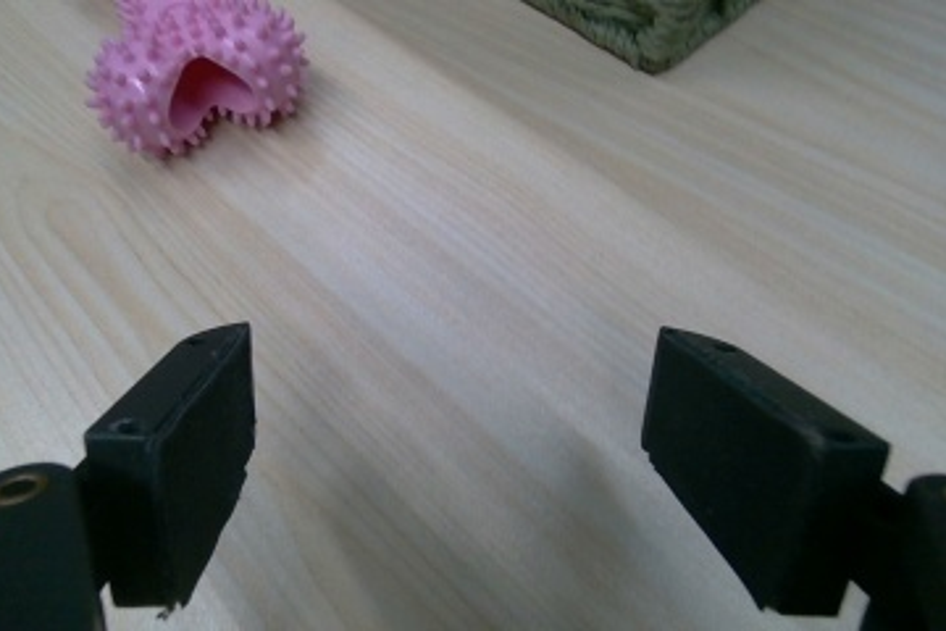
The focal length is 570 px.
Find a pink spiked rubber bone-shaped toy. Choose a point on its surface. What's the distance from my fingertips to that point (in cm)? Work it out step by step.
Where the fingertips would meet: at (438, 348), depth ≈ 11.2 cm
Pink spiked rubber bone-shaped toy: at (206, 59), depth ≈ 15.0 cm
Forward = object depth − fingertip depth = 15.0 − 11.2 = 3.8 cm
Right of the fingertips ≈ -5.8 cm
Down from the fingertips ≈ -7.4 cm
Distance = √(forward² + right² + down²) = √(3.8² + (-5.8)² + (-7.4)²) = 10.1 cm
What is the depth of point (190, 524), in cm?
6.9
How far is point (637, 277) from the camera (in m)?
0.137
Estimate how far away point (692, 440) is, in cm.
8.2
